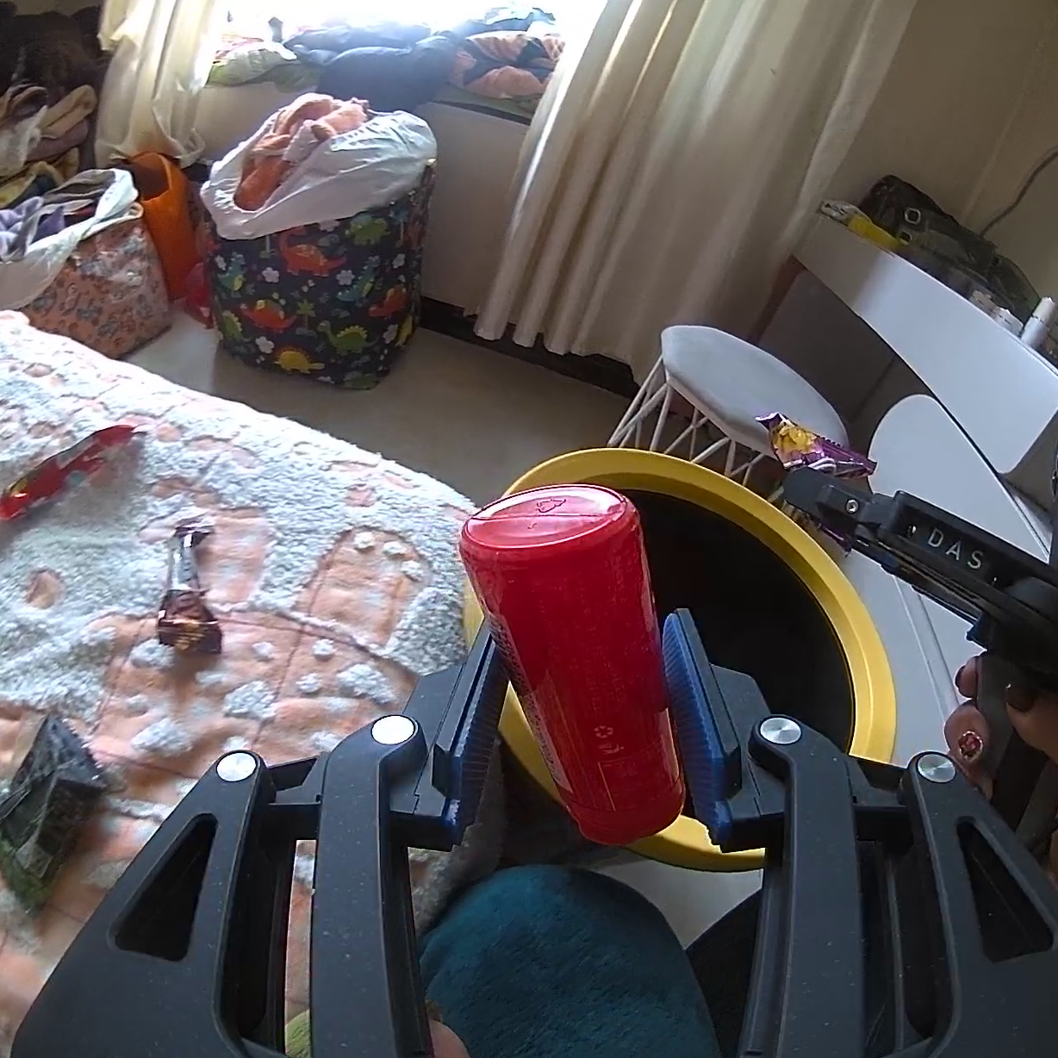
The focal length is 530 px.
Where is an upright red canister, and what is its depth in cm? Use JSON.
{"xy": [581, 656], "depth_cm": 9.7}
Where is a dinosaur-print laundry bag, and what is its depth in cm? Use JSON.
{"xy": [323, 286], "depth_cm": 91.3}
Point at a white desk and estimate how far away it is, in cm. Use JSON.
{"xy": [926, 312], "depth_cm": 65.8}
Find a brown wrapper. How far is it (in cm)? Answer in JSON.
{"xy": [185, 605], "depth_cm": 18.1}
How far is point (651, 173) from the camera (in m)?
1.025
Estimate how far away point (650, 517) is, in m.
0.381
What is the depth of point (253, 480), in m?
0.258
